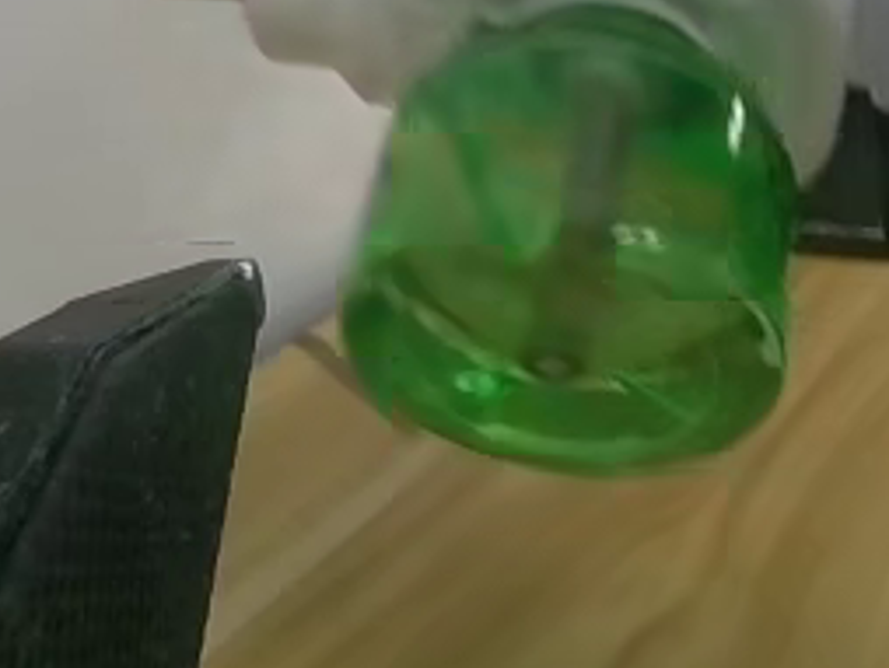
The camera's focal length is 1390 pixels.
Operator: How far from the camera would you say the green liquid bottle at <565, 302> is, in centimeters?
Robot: 13.3 centimeters.
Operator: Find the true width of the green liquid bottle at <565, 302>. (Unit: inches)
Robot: 1.6 inches.
